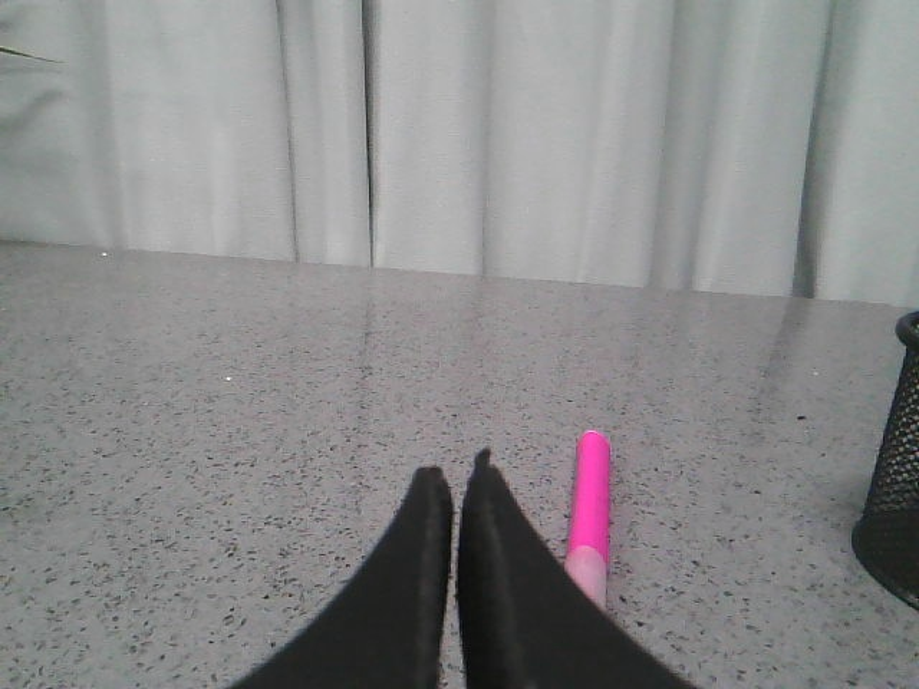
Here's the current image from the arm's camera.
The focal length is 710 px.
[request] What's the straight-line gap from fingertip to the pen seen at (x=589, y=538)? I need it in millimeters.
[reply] 166 mm, roughly.
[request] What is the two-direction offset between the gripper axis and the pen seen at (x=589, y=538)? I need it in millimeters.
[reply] The gripper should go 50 mm to the right and 100 mm down.
